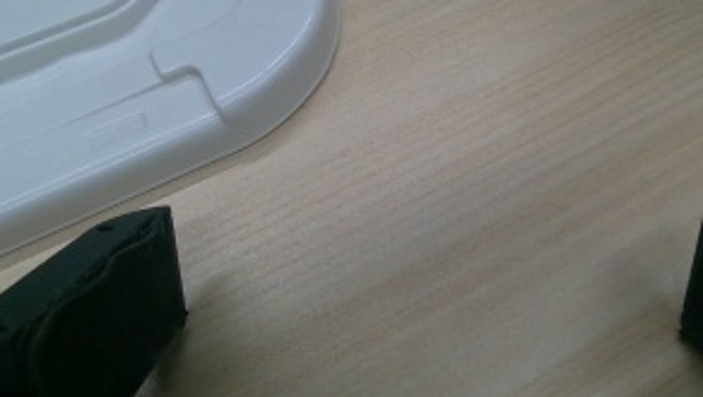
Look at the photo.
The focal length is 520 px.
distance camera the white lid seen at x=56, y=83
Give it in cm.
12.4
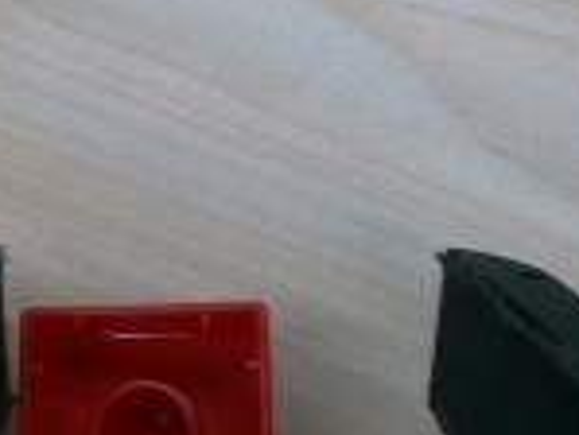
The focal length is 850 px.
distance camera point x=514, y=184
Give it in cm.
13.9
